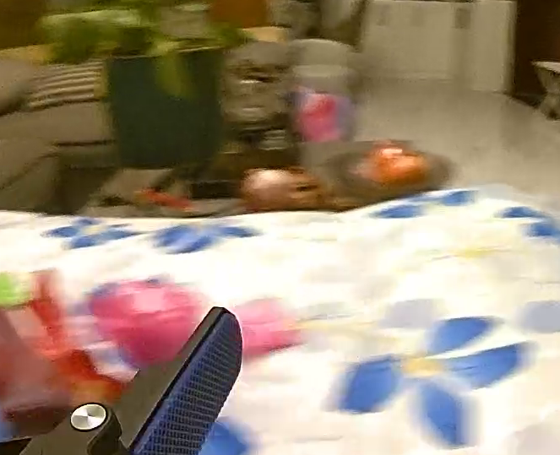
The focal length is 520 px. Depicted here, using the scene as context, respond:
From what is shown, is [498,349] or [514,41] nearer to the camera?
[498,349]

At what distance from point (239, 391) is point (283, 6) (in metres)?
3.457

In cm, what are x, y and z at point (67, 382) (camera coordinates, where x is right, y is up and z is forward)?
(-10.1, -7.0, 21.6)

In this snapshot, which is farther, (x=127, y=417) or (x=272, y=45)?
(x=272, y=45)

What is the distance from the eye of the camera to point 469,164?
2366 mm

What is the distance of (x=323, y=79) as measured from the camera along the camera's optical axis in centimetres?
236.0

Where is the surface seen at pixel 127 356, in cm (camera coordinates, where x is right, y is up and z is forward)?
(-8.3, -6.7, 25.9)

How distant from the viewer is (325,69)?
240.0 cm

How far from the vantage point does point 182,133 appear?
669 mm

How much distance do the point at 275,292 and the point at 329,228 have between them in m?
0.110

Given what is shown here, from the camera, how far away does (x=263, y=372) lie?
285 mm

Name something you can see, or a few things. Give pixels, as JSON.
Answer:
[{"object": "potted plant", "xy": [161, 94]}]

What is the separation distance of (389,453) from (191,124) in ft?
1.752

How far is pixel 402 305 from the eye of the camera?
0.320m

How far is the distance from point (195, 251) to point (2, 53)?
7.668ft

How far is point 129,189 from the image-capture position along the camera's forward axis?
101.4 centimetres

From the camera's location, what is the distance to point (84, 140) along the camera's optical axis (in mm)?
1606

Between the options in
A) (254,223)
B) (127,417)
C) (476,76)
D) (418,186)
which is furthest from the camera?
(476,76)
